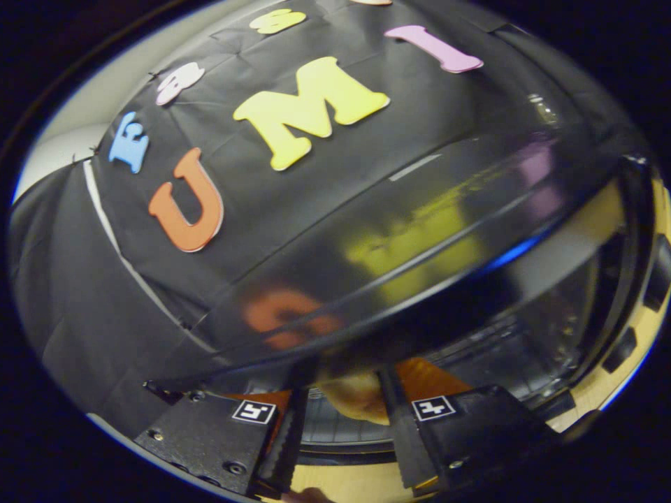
foreground pick, point (177, 152) vs point (198, 292): point (177, 152)
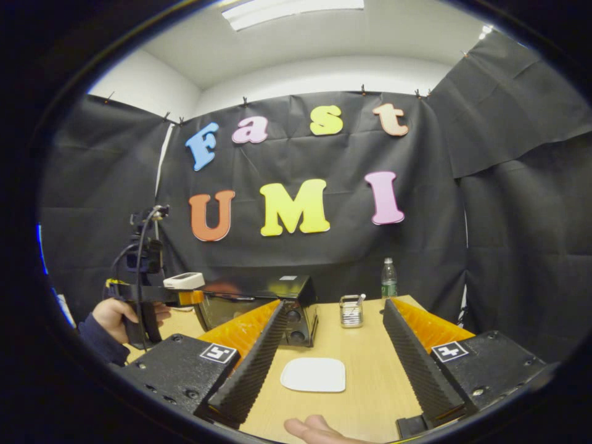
foreground pick, point (210, 105) vs point (423, 235): point (423, 235)
